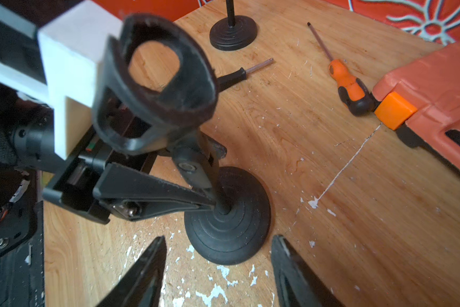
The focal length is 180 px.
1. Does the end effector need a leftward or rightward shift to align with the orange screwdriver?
right
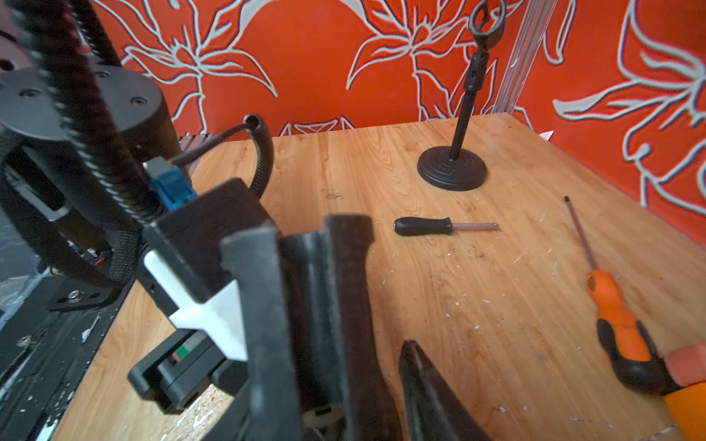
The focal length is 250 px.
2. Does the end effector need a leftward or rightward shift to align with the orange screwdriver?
right
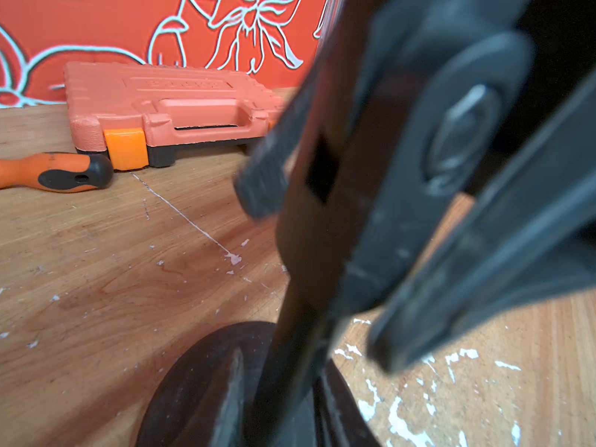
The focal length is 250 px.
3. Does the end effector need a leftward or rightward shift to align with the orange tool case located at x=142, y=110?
left
